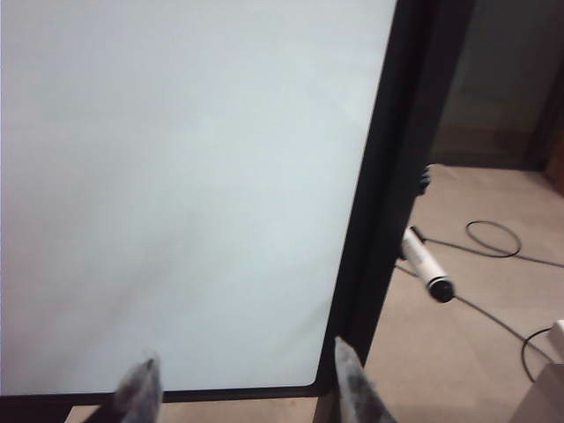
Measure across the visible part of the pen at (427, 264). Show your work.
Real span: about 1.6 cm
Edges: (414, 274), (435, 260)
Apparent span = sqrt((435 - 414)^2 + (274 - 260)^2) = 25 px
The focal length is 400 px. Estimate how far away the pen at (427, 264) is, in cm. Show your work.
Distance from the camera = focal length * real span / apparent span = 400 * 1.6 / 25 = 25.6 cm
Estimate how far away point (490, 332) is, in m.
1.391
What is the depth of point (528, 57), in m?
2.297
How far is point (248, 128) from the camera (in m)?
0.235
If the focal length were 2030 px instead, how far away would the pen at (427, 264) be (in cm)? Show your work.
Distance from the camera = focal length * real span / apparent span = 2030 * 1.6 / 25 = 129.9 cm
